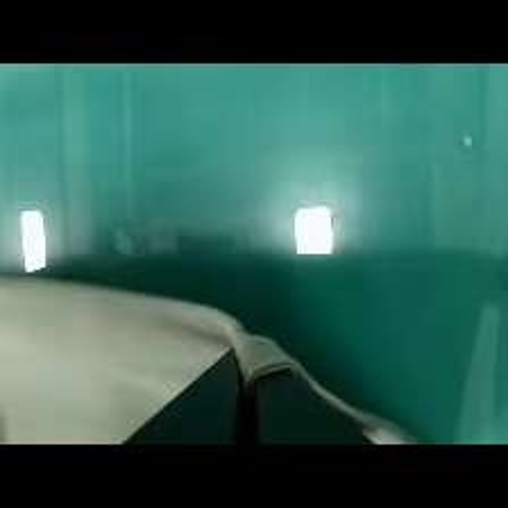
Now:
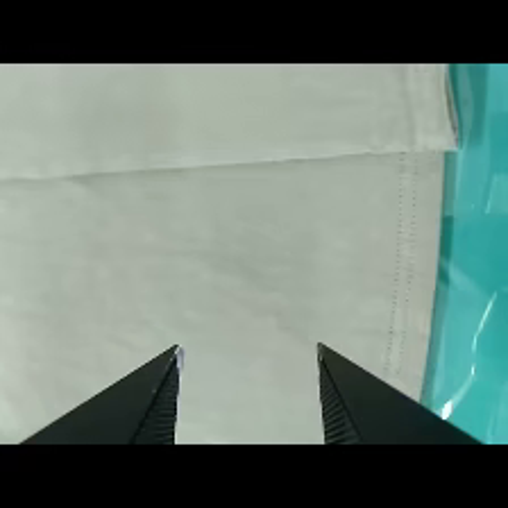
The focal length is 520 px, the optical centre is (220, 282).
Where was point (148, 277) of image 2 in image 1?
hidden
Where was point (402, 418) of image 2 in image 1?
on the gripper
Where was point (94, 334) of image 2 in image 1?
hidden
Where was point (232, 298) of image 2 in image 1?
hidden
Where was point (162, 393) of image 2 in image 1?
on the gripper
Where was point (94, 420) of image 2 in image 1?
on the gripper
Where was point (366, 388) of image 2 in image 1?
on the gripper
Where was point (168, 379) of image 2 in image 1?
on the gripper
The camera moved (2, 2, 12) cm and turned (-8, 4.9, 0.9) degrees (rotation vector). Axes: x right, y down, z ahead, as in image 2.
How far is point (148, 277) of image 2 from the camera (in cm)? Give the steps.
Match in image 1: hidden, so can't triangulate
Estimated depth: about 34.0 cm
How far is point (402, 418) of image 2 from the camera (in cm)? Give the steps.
Match in image 1: it moves with the camera, so can't triangulate
Estimated depth: about 11.5 cm
